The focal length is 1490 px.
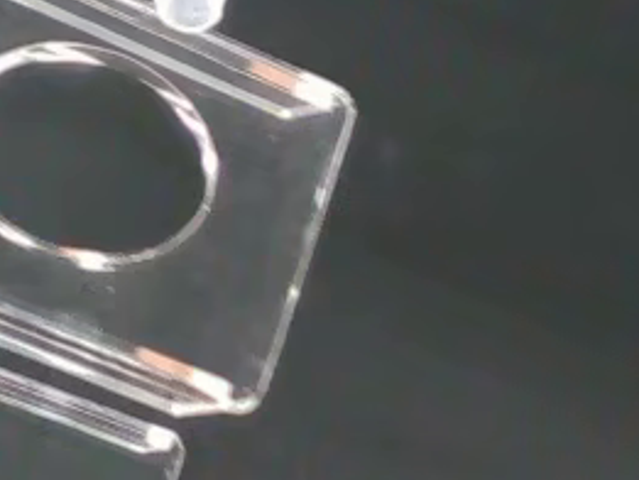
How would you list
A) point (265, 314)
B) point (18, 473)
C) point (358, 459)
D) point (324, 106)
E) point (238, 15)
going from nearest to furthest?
point (265, 314) → point (324, 106) → point (18, 473) → point (358, 459) → point (238, 15)

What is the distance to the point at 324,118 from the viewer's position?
0.954 feet

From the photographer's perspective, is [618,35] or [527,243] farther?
[618,35]

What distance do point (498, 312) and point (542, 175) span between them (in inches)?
2.54

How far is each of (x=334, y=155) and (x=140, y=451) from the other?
0.178m

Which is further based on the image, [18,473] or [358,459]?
[358,459]

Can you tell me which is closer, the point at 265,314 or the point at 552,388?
the point at 265,314

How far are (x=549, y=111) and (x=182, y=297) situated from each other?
1.057ft

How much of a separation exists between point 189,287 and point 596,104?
0.336 m

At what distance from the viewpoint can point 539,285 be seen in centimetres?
51.3

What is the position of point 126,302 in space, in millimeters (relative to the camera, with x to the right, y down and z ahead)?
(-33, 11, 257)

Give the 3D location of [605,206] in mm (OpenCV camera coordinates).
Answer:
(103, -12, 541)

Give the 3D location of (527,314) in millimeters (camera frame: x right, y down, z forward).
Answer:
(71, 25, 505)

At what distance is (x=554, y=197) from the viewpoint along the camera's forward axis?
1.759ft

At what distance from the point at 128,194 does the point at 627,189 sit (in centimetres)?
31.5

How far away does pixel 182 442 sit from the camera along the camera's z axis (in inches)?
17.42

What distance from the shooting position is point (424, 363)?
1.580 feet

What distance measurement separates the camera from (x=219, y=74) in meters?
0.289

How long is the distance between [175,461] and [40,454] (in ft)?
0.128

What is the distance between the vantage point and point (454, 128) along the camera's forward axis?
0.540m

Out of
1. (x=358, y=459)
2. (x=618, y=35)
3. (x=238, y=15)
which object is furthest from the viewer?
(x=618, y=35)

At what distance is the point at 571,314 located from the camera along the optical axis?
1.673 feet

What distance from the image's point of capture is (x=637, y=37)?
1.944ft
